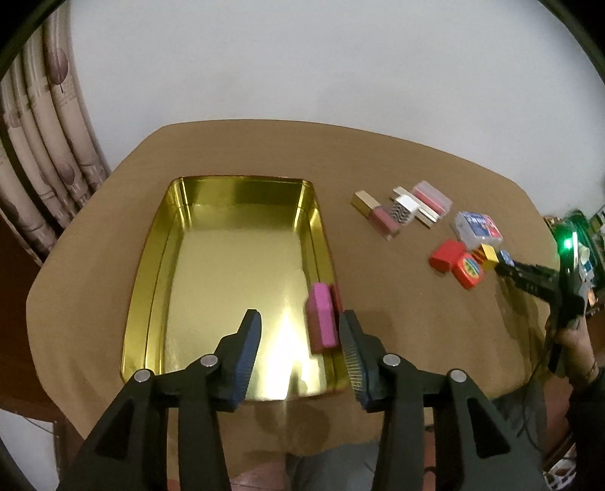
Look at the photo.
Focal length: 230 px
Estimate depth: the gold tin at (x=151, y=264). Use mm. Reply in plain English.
The camera depth at the gold tin at (x=151, y=264) is 204 millimeters.
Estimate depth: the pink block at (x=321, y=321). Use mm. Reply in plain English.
The camera depth at the pink block at (x=321, y=321) is 184 millimeters.
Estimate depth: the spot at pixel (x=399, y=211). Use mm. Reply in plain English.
The camera depth at the spot at pixel (x=399, y=211) is 303 millimeters.
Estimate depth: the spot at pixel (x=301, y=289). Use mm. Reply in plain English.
The camera depth at the spot at pixel (x=301, y=289) is 240 millimeters.
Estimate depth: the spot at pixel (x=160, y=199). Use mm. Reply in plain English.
The camera depth at the spot at pixel (x=160, y=199) is 301 millimeters.
